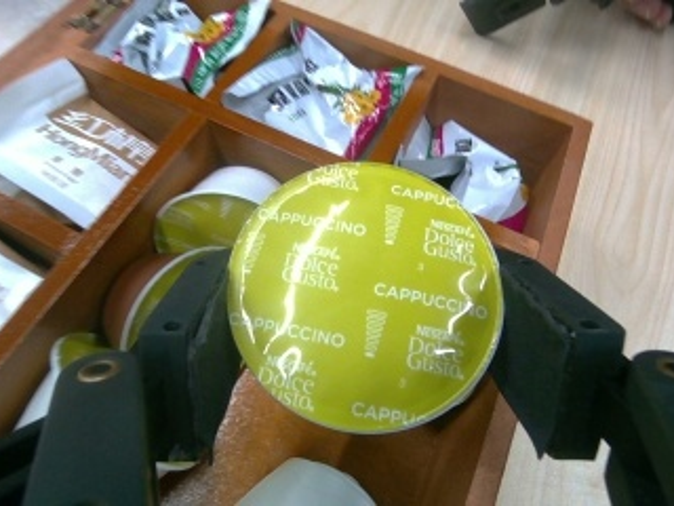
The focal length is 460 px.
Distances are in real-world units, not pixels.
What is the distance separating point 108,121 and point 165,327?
0.425 ft

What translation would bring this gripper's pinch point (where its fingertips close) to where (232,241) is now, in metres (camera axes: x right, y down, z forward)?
(-0.039, -0.011, 0.038)

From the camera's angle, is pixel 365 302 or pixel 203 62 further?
pixel 203 62

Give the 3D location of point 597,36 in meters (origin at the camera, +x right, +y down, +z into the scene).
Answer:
(0.156, -0.130, 0.281)

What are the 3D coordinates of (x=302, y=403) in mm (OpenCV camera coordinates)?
(-6, 26, 80)

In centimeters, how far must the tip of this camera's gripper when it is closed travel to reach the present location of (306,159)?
5.8

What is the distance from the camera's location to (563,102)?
25.2 cm

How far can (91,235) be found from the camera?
13.1cm

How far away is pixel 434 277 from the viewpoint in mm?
84

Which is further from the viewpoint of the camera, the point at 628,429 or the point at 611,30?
the point at 611,30

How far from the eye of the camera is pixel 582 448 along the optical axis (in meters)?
0.072

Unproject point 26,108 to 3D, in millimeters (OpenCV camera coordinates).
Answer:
(-108, -50, 152)

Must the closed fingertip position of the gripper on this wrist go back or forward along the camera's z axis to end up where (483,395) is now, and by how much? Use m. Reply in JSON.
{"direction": "forward", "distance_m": 0.020}

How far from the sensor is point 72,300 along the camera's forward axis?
12.7 cm

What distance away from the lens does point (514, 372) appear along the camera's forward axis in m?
0.084

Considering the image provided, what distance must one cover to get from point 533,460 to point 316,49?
176mm

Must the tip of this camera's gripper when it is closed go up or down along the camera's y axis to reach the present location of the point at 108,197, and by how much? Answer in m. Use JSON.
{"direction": "up", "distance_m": 0.026}

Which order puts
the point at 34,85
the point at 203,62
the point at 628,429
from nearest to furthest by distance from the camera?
the point at 628,429 → the point at 34,85 → the point at 203,62

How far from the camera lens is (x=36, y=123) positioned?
0.155m

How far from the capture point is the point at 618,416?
0.067m

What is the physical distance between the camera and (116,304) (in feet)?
0.437

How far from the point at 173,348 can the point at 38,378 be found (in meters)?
0.087

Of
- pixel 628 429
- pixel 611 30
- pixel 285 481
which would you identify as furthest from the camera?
pixel 611 30

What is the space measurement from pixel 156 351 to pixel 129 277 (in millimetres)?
80

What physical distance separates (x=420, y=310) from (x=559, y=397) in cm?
2.5

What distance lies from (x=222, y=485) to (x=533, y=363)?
0.366 feet

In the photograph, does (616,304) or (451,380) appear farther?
(616,304)
